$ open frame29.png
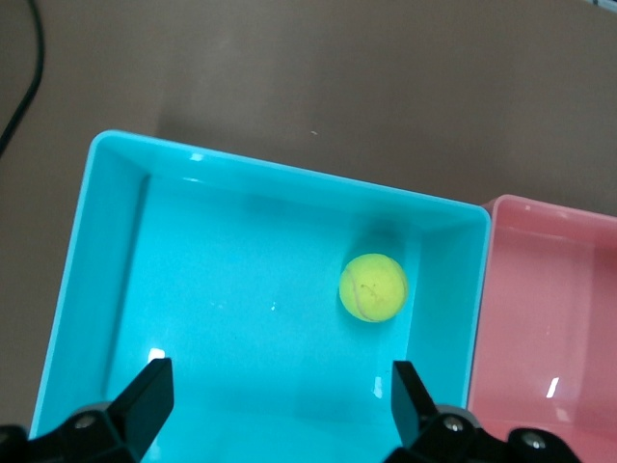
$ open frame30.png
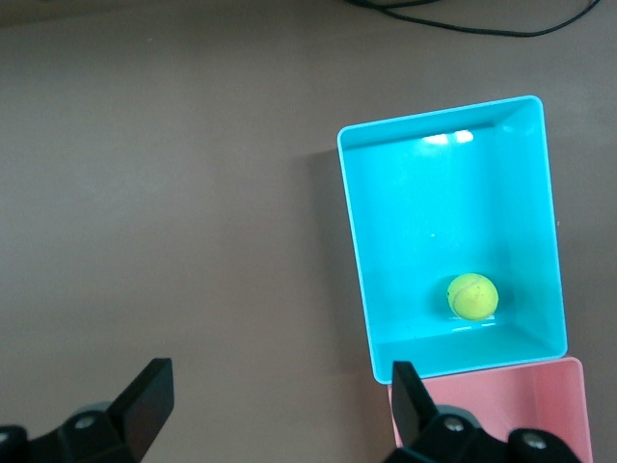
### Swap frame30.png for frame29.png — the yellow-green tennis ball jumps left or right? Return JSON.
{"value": "left"}

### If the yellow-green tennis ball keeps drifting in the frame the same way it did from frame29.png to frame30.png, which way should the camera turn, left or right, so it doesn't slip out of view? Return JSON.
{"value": "right"}

